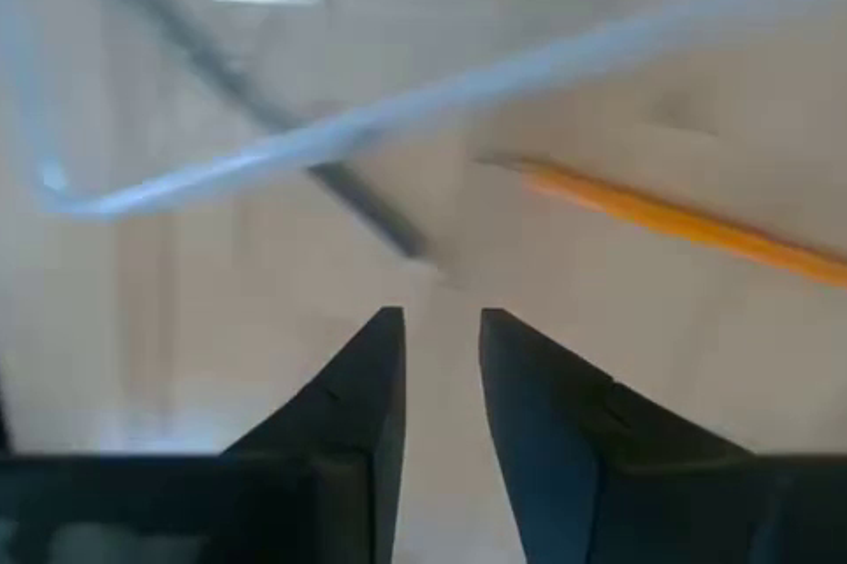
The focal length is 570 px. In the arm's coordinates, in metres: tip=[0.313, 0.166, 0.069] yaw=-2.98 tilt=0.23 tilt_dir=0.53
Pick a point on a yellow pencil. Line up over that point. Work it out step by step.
Yellow pencil: at (559, 180)
Going straight down, the gripper lands at: (468, 208)
Gap right in the image ≈ 0.025 m
Gap up in the image ≈ 0.012 m
Image right, in the arm's axes = (cos(yaw), sin(yaw)) = (cos(-2.98), sin(-2.98)) = (-0.987, -0.161)
Image up, in the arm's axes = (-sin(yaw), cos(yaw)) = (0.161, -0.987)
Move = gap right × image right + gap up × image up = 0.025 × (-0.987, -0.161) + 0.012 × (0.161, -0.987) = (-0.023, -0.016) m
New position = tip + move = (0.313, 0.166) + (-0.023, -0.016) = (0.290, 0.150) m
Length of the move = √((-0.023)² + (-0.016)²) = 0.028 m
Lined up to begin with (within 0.02 m)? 0.028 ≥ 0.02, so no
